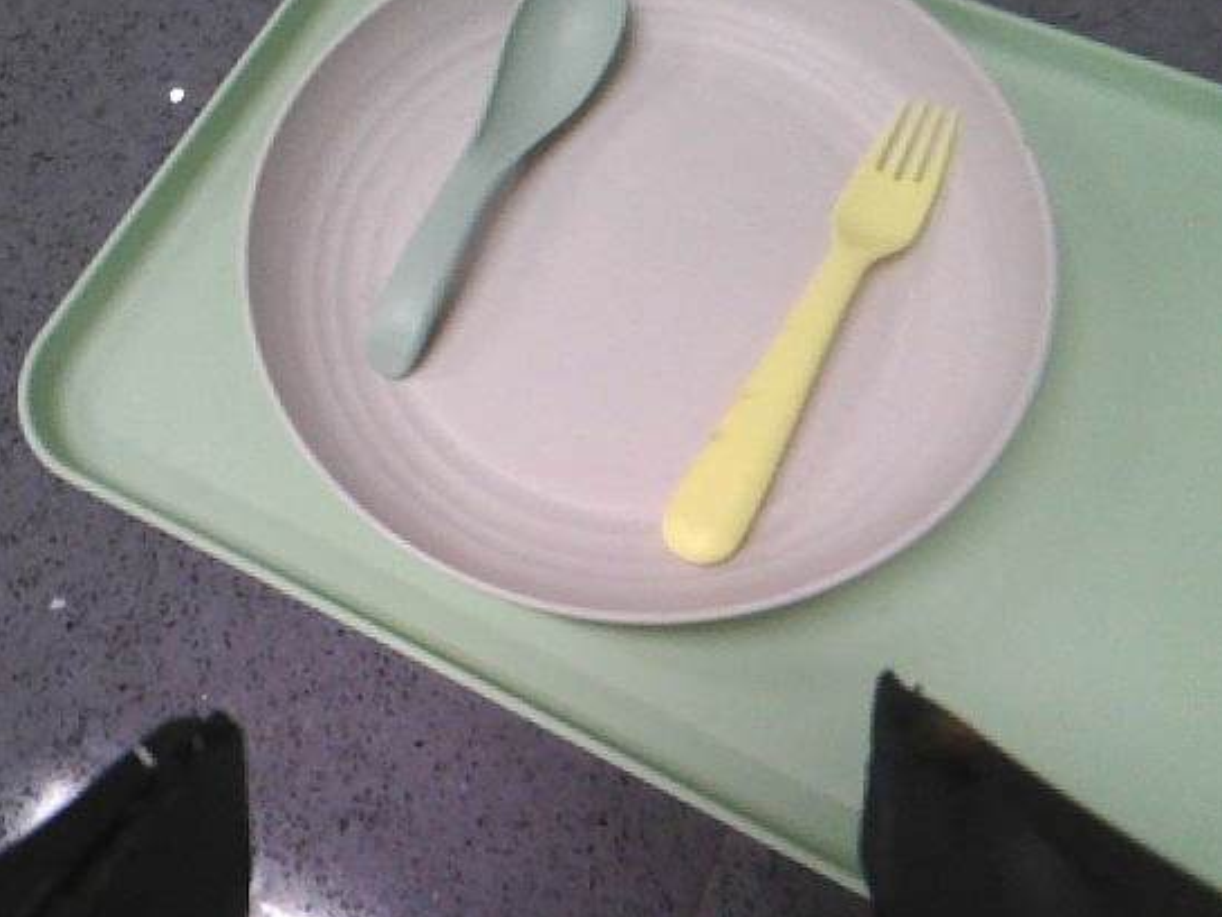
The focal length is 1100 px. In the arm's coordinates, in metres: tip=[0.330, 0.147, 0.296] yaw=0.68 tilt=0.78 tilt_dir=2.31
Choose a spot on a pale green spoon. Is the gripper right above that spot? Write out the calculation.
Pale green spoon: pixel (489, 164)
Going straight down, the gripper lands at: (597, 900)
Offset right in the picture ≈ -0.026 m
Offset up in the picture ≈ 0.218 m
Picture right, in the arm's axes = (cos(yaw), sin(yaw)) = (cos(0.68), sin(0.68)) = (0.778, 0.629)
Picture up, in the arm's axes = (-sin(yaw), cos(yaw)) = (-0.629, 0.778)
Move = offset right * picture right + offset up * picture up = -0.026 * (0.778, 0.629) + 0.218 * (-0.629, 0.778) = (-0.157, 0.153) m
New position = tip + move = (0.330, 0.147) + (-0.157, 0.153) = (0.173, 0.300) m
Distance to move = sqrt((-0.157)^2 + 0.153^2) = 0.219 m
Lined up (within 0.02 m)? 0.219 >= 0.02, so no
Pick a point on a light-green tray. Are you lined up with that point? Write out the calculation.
Light-green tray: pixel (1117, 581)
Going straight down, the gripper lands at: (597, 900)
Offset right in the picture ≈ 0.141 m
Offset up in the picture ≈ 0.078 m
Picture right, in the arm's axes = (cos(yaw), sin(yaw)) = (cos(0.68), sin(0.68)) = (0.778, 0.629)
Picture up, in the arm's axes = (-sin(yaw), cos(yaw)) = (-0.629, 0.778)
Move = offset right * picture right + offset up * picture up = 0.141 * (0.778, 0.629) + 0.078 * (-0.629, 0.778) = (0.061, 0.149) m
New position = tip + move = (0.330, 0.147) + (0.061, 0.149) = (0.391, 0.296) m
Distance to move = sqrt(0.061^2 + 0.149^2) = 0.161 m
Lined up (within 0.02 m)? 0.161 >= 0.02, so no
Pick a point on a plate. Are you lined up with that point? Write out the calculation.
Plate: pixel (604, 357)
Going straight down, the gripper lands at: (597, 900)
Offset right in the picture ≈ 0.008 m
Offset up in the picture ≈ 0.150 m
Picture right, in the arm's axes = (cos(yaw), sin(yaw)) = (cos(0.68), sin(0.68)) = (0.778, 0.629)
Picture up, in the arm's axes = (-sin(yaw), cos(yaw)) = (-0.629, 0.778)
Move = offset right * picture right + offset up * picture up = 0.008 * (0.778, 0.629) + 0.150 * (-0.629, 0.778) = (-0.088, 0.122) m
New position = tip + move = (0.330, 0.147) + (-0.088, 0.122) = (0.242, 0.269) m
Distance to move = sqrt((-0.088)^2 + 0.122^2) = 0.150 m
Lined up (within 0.02 m)? 0.150 >= 0.02, so no
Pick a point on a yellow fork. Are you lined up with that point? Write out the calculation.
Yellow fork: pixel (806, 357)
Going straight down, the gripper lands at: (597, 900)
Offset right in the picture ≈ 0.065 m
Offset up in the picture ≈ 0.142 m
Picture right, in the arm's axes = (cos(yaw), sin(yaw)) = (cos(0.68), sin(0.68)) = (0.778, 0.629)
Picture up, in the arm's axes = (-sin(yaw), cos(yaw)) = (-0.629, 0.778)
Move = offset right * picture right + offset up * picture up = 0.065 * (0.778, 0.629) + 0.142 * (-0.629, 0.778) = (-0.039, 0.151) m
New position = tip + move = (0.330, 0.147) + (-0.039, 0.151) = (0.291, 0.298) m
Distance to move = sqrt((-0.039)^2 + 0.151^2) = 0.156 m
Lined up (within 0.02 m)? 0.156 >= 0.02, so no
